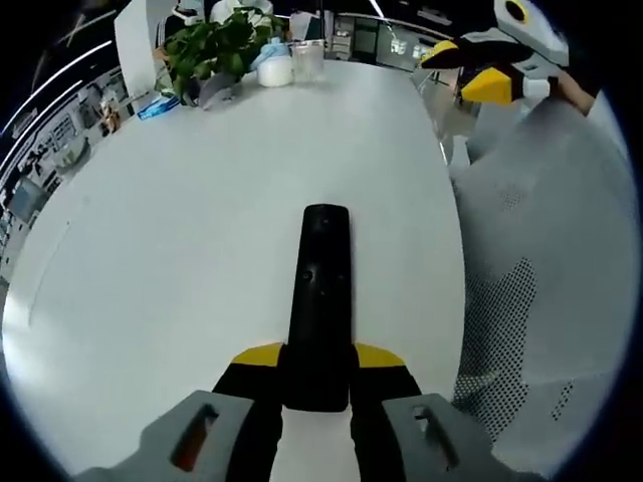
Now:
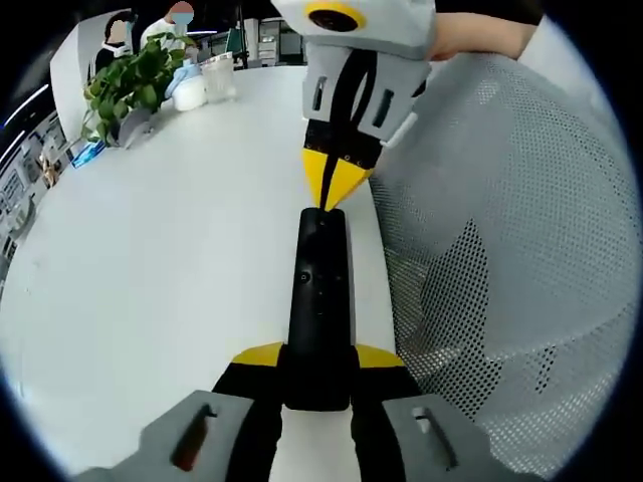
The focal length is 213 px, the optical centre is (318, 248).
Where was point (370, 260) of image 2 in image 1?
[453, 268]
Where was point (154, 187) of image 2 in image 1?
[242, 150]
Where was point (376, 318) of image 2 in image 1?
[452, 320]
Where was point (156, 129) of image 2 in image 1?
[237, 97]
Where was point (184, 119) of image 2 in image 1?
[266, 95]
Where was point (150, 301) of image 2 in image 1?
[232, 261]
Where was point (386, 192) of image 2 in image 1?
[468, 210]
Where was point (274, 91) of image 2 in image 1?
[360, 87]
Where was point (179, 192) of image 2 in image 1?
[273, 161]
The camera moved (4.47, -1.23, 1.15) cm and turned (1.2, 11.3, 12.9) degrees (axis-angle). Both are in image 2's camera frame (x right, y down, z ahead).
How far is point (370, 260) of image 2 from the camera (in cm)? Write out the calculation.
Match in image 1: (453, 268)
Lens distortion: too large to triangulate
Depth by eye ≈ 16.6 cm
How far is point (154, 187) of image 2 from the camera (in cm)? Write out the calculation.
Match in image 1: (242, 150)
Lens distortion: too large to triangulate
Depth by eye ≈ 21.0 cm
